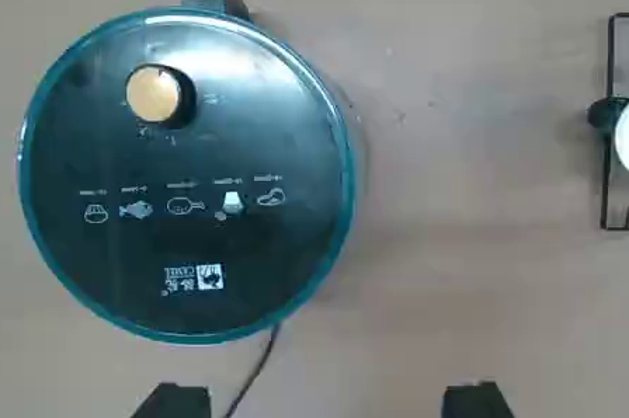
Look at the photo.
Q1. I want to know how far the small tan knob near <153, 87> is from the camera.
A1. It's about 305 millimeters away.

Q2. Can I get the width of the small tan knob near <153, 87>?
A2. Approximately 31 millimeters.

